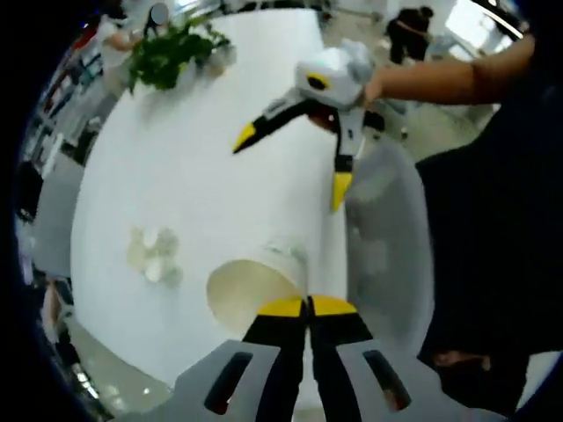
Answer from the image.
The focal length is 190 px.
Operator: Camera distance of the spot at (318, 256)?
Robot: ~39.4 cm
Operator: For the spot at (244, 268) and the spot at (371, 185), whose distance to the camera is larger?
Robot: the spot at (371, 185)
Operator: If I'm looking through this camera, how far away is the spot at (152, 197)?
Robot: ~40.5 cm
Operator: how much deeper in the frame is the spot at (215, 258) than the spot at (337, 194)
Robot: ~17.5 cm
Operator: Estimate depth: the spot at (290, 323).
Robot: ~7.7 cm
